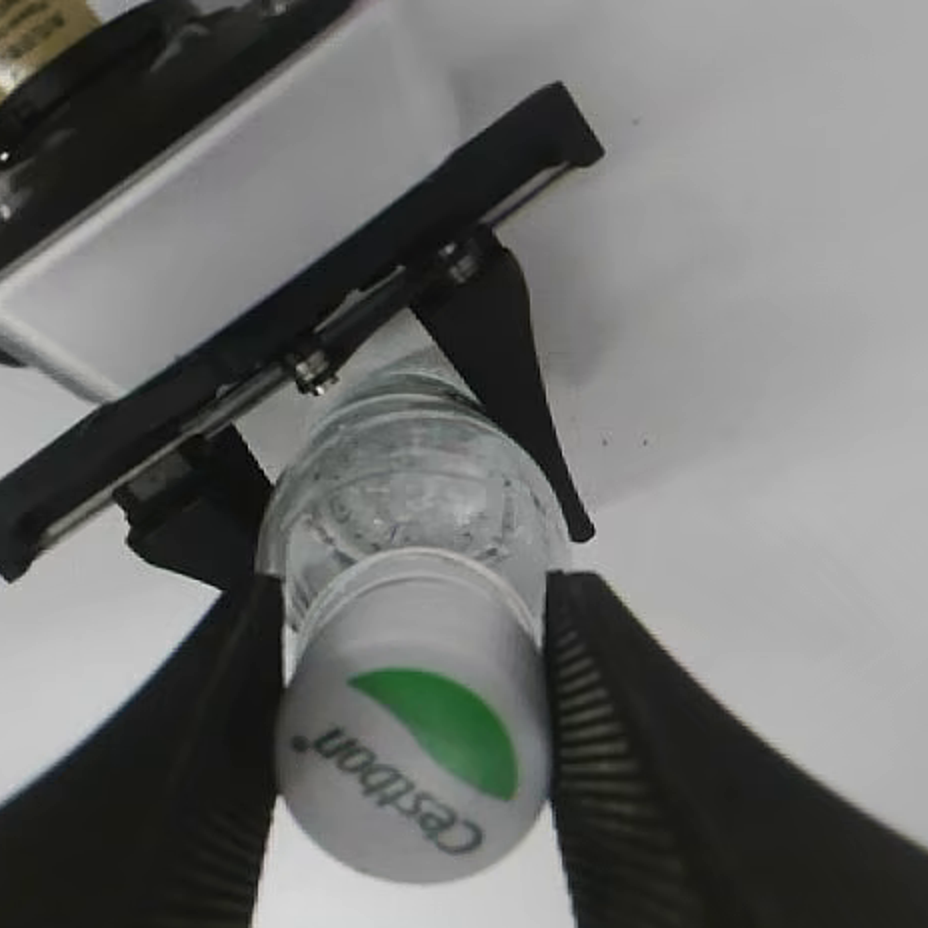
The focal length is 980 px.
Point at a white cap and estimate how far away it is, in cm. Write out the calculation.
Location: (415, 725)
Edges: (413, 551), (413, 881)
Span in the image = 881 − 551 = 330 px
Actual span ≈ 3.5 cm
Distance = focal length × actual span / span in the image = 980 × 3.5 / 330 = 10.4 cm
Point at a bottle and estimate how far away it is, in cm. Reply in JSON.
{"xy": [455, 581], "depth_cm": 11.0}
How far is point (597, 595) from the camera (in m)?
0.109
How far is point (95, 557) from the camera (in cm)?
28.9
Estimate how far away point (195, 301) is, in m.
0.129
